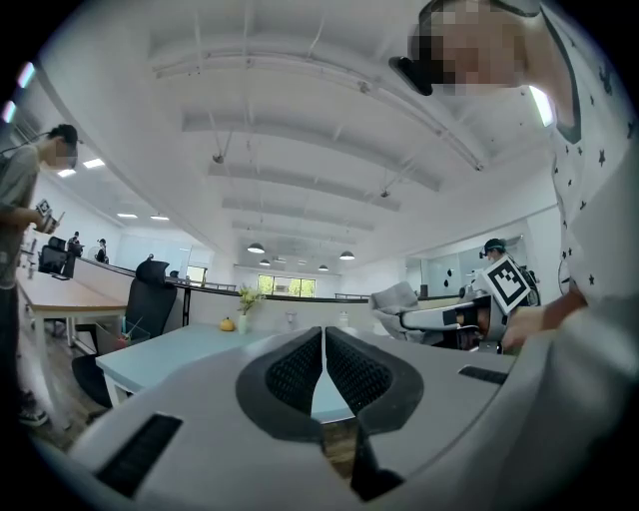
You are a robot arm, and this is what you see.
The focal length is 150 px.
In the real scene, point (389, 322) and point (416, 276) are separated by 18 ft, point to point.
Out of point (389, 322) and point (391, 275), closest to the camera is point (389, 322).
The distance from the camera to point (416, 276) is 15 ft.
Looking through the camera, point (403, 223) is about 14 ft away.
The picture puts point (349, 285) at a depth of 18 ft.
